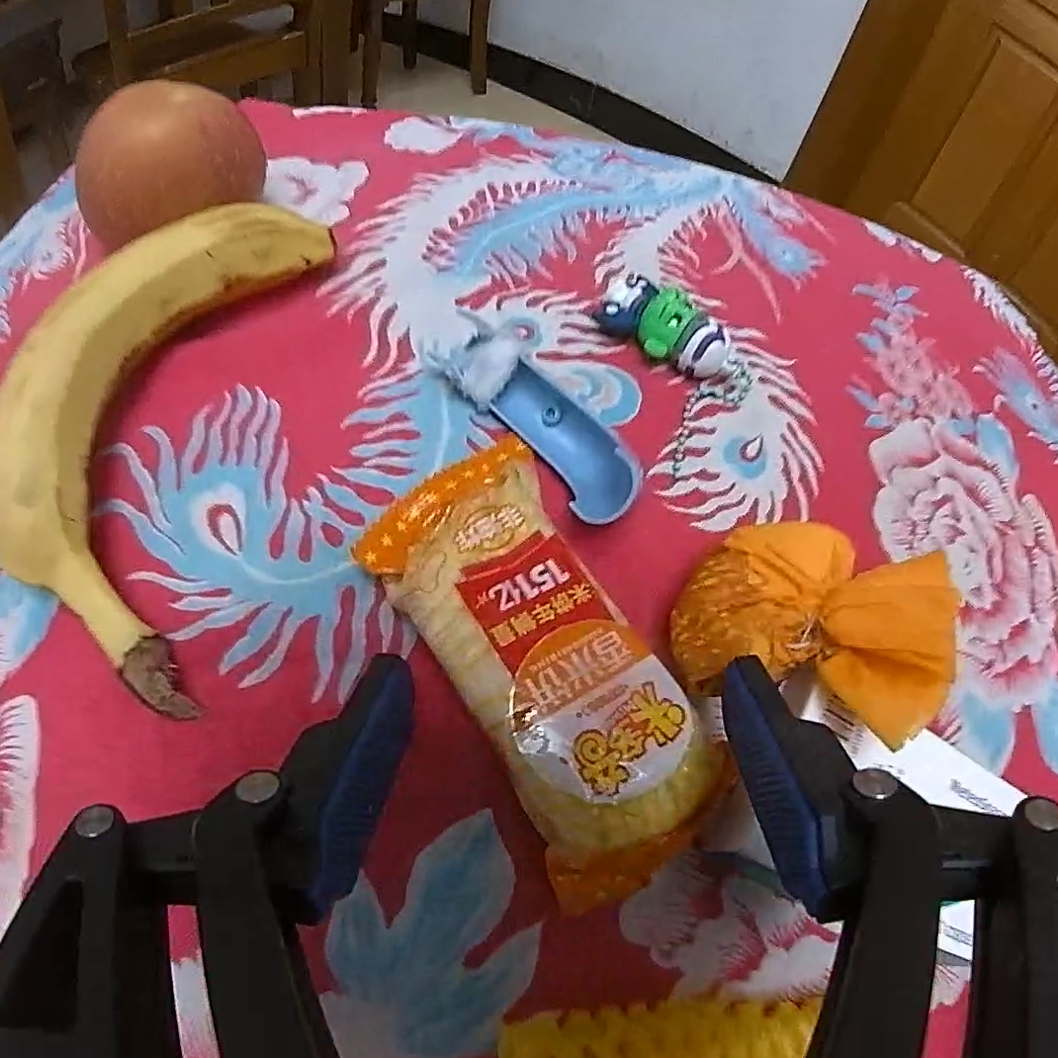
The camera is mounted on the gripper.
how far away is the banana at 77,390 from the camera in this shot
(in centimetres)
Approximately 11.5 cm.
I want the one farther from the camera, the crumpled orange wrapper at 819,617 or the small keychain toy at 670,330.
The small keychain toy.
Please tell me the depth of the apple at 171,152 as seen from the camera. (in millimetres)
Approximately 139 mm.
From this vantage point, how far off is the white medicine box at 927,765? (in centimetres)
Approximately 11.9 cm.
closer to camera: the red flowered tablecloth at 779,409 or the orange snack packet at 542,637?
The orange snack packet.
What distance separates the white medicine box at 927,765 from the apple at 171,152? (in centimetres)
Approximately 27.9 cm.
